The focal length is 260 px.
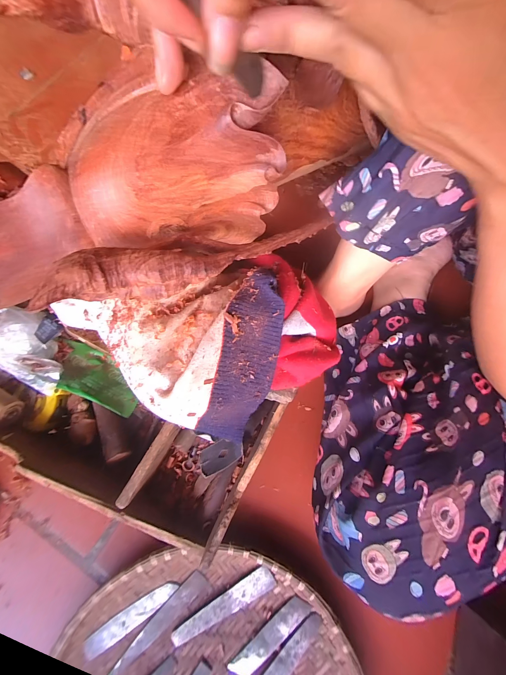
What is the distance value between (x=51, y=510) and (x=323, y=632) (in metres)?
0.342

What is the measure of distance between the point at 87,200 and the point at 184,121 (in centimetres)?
6.6

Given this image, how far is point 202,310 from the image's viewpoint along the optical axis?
0.751 feet

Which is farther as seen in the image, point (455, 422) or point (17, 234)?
point (455, 422)

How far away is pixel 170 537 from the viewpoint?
9.89 inches

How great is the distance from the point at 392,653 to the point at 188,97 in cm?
52.3

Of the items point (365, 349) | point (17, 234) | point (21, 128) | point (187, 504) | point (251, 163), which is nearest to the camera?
point (17, 234)

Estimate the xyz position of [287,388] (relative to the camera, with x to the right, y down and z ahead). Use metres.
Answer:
(0.032, 0.048, 0.244)

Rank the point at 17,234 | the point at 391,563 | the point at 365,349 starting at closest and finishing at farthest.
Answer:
the point at 17,234
the point at 391,563
the point at 365,349

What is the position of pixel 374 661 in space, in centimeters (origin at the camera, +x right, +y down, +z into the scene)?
(12.4, 33.0, 26.8)

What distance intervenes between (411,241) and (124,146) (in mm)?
232

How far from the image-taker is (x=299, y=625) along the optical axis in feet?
0.900

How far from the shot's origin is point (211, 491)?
285mm

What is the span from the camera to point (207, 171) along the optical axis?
0.508 ft

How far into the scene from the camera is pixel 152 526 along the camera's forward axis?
0.254 metres

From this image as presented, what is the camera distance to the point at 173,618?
291 millimetres

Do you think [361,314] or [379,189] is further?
[361,314]

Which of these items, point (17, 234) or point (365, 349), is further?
point (365, 349)

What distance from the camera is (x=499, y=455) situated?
22.3cm

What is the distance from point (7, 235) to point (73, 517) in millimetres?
347

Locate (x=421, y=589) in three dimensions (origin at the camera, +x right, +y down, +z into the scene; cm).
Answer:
(12.7, 19.0, 19.9)

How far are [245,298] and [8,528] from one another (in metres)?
0.398

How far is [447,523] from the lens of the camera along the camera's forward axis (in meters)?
0.203
